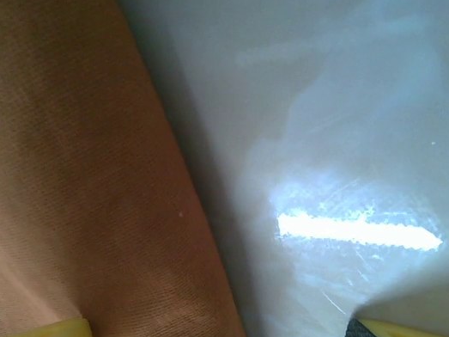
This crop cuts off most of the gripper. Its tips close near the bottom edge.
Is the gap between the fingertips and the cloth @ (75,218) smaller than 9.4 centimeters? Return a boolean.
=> true
